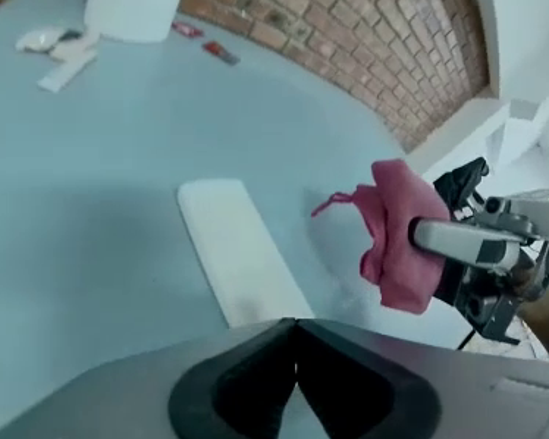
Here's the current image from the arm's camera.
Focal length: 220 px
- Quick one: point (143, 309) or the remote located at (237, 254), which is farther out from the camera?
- the remote located at (237, 254)
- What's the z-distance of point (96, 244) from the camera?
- ~11.8 cm
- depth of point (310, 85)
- ~53.8 cm
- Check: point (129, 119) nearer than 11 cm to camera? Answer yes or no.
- no
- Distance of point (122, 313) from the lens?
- ~10.8 cm
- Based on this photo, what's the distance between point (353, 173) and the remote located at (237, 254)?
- ~27.6 cm
